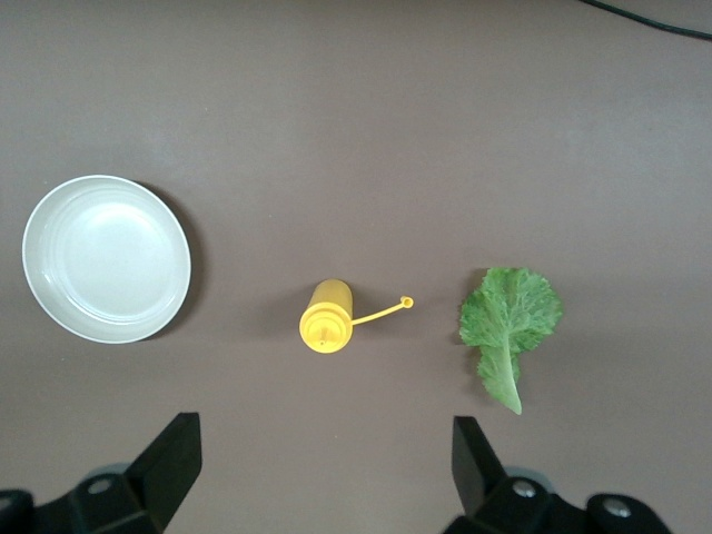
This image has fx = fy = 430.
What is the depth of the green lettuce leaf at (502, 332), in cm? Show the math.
Physical size ~ 14.7 cm
Endpoints: (481, 382), (529, 269)
Apparent size = sqrt((529 - 481)**2 + (382 - 269)**2) = 123 px
Depth = focal length * physical size / apparent size = 430 * 14.7 / 123 = 51.4 cm
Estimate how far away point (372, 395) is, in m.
0.547
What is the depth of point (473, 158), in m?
0.496
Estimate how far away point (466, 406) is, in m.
0.547
